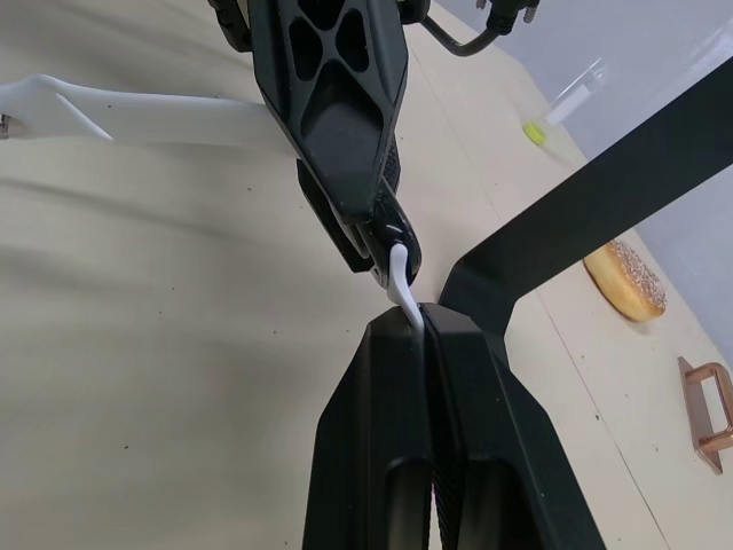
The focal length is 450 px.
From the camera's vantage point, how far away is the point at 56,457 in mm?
118

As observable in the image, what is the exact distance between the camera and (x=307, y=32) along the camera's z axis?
77 mm

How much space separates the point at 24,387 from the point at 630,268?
1.482ft

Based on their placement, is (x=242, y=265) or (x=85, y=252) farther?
(x=242, y=265)

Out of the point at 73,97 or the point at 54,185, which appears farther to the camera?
the point at 54,185

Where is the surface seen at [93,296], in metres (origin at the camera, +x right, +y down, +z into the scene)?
(-0.089, 0.009, 0.146)

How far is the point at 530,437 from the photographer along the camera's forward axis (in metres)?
0.062

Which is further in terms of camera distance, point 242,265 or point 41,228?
point 242,265

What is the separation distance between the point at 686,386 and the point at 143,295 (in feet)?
1.535

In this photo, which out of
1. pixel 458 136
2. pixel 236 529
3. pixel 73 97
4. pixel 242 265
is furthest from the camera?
pixel 458 136

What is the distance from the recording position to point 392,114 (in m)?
0.080

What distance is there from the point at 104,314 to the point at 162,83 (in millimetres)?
139

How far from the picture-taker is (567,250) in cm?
23.5

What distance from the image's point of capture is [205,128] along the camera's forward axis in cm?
8.6

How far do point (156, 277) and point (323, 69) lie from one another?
116 millimetres

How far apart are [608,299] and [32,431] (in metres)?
0.445

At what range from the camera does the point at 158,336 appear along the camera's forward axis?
151 millimetres

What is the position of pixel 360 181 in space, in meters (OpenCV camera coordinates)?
(-0.001, -0.016, 0.082)

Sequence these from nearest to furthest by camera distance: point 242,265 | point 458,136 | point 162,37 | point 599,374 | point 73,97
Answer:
1. point 73,97
2. point 242,265
3. point 162,37
4. point 599,374
5. point 458,136

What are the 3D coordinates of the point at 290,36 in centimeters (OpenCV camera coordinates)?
(-1.3, -4.0, 7.7)

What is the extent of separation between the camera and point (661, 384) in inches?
15.17

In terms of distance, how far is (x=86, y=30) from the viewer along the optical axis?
21.8 centimetres
